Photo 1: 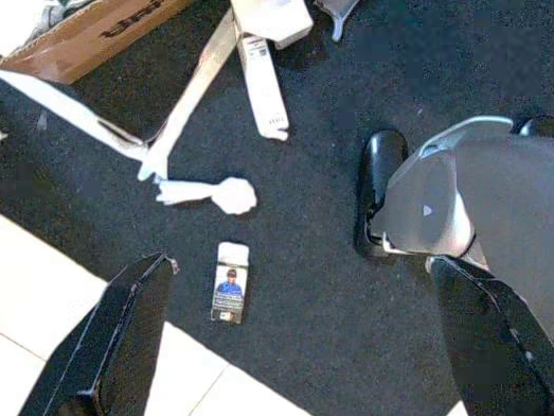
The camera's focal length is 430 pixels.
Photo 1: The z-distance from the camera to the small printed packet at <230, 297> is 65 cm.
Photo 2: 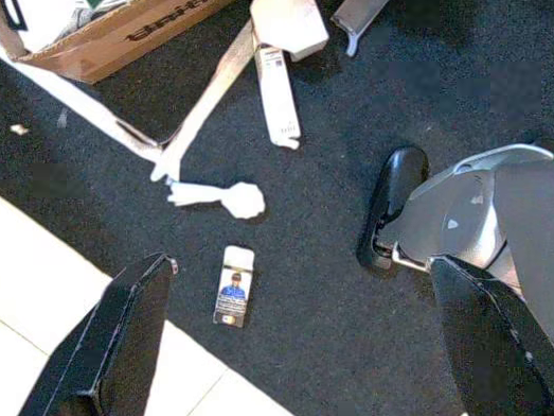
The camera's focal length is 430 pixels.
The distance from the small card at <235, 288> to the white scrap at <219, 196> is 14 cm.
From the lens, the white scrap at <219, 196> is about 63 cm away.
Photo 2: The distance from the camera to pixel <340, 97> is 63 cm.
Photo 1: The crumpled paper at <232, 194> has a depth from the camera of 61 cm.
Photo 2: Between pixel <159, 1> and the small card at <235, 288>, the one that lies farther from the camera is the small card at <235, 288>.
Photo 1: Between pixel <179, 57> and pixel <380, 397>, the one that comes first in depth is pixel <179, 57>.
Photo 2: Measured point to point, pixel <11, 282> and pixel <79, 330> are 73 cm apart.
